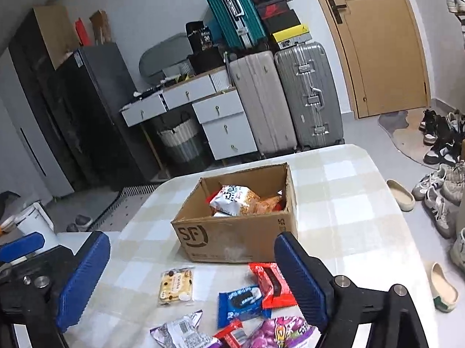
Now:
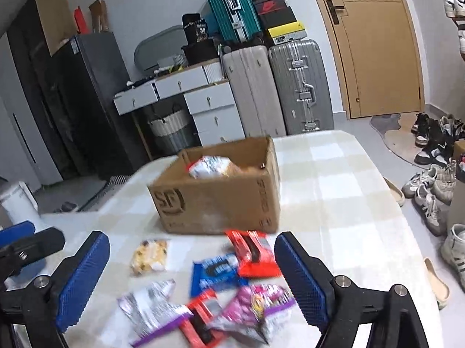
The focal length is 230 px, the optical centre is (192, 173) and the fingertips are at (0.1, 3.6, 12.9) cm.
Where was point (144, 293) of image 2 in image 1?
[176, 326]
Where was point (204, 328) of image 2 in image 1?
out of view
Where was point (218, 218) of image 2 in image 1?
[240, 250]
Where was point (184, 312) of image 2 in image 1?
[214, 342]
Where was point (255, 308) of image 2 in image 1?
[278, 338]
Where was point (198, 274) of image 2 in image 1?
[224, 305]
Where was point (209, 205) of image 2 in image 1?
[231, 239]
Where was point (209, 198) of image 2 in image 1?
[231, 233]
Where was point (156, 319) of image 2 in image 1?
out of view
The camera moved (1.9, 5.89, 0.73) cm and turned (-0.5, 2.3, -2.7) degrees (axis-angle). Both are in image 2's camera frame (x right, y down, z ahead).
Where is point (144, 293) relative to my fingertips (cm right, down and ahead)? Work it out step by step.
Match in image 1: (176, 326)
Lens distortion: too large to triangulate
Depth ≈ 29.5 cm
Right of the camera ≈ -6.9 cm
Down from the camera ≈ 17.3 cm
Offset = (right, down, depth) - fingertips = (-6.9, 17.3, 29.5) - (0.1, 3.6, 12.9) = (-7.0, 13.7, 16.6) cm
Is that point where the fingertips would close? no
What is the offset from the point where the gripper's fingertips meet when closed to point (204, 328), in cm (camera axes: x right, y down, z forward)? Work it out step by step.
Match in image 1: out of view, so can't triangulate
Depth ≈ 22.0 cm
Right of the camera ≈ 1.4 cm
Down from the camera ≈ 17.8 cm
Offset = (right, down, depth) - fingertips = (1.4, 17.8, 22.0) - (0.1, 3.6, 12.9) = (1.3, 14.2, 9.1) cm
Is that point where the fingertips would close? no
